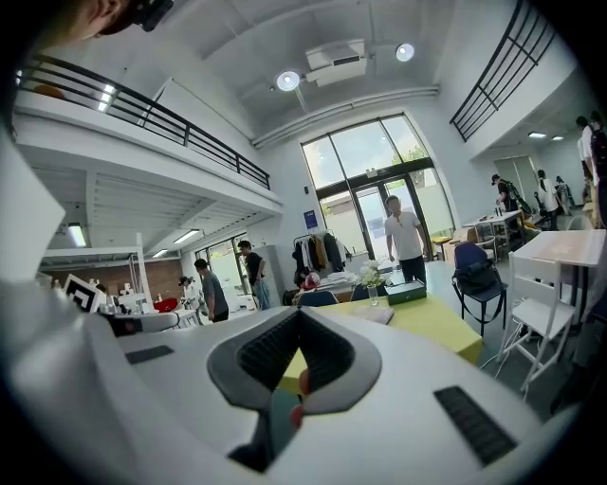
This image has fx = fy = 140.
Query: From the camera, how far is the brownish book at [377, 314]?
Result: About 0.67 m
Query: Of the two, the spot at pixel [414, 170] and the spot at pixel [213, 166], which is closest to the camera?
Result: The spot at pixel [213, 166]
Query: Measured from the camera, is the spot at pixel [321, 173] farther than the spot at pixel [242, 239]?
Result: No
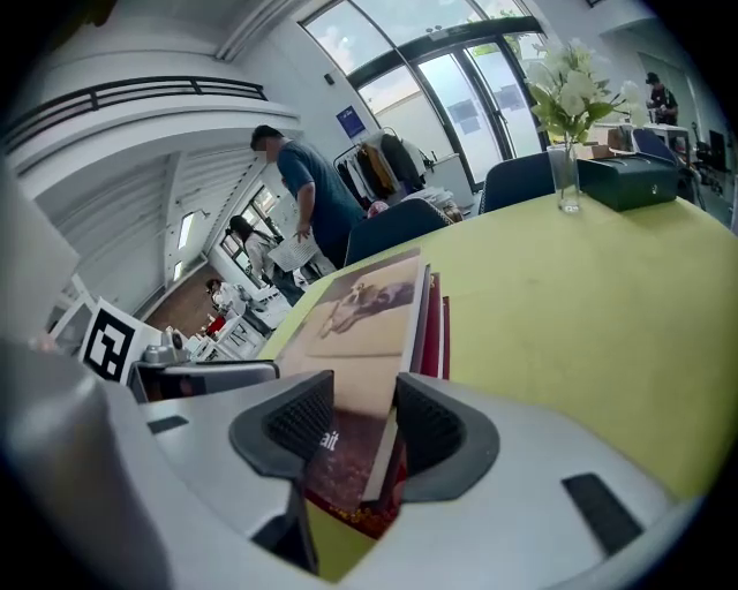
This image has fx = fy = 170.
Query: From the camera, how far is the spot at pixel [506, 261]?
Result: About 0.24 m
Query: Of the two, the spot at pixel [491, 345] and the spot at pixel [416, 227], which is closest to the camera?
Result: The spot at pixel [491, 345]
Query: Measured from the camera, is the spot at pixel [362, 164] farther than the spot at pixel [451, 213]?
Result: Yes
